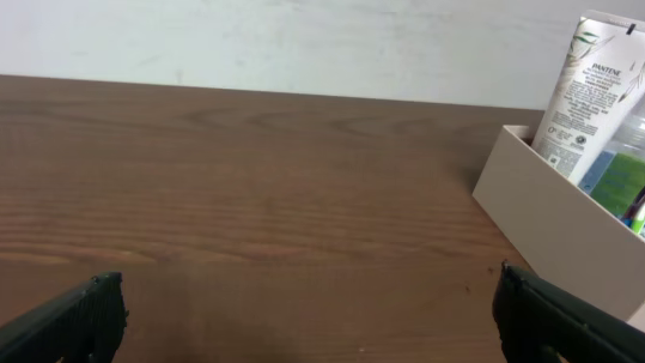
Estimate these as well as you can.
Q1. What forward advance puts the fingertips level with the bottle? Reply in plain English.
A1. About 253 millimetres.

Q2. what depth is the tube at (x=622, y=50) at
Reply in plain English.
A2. Around 315 millimetres.

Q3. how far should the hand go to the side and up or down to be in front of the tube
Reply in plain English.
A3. About 263 millimetres to the right and 8 millimetres up.

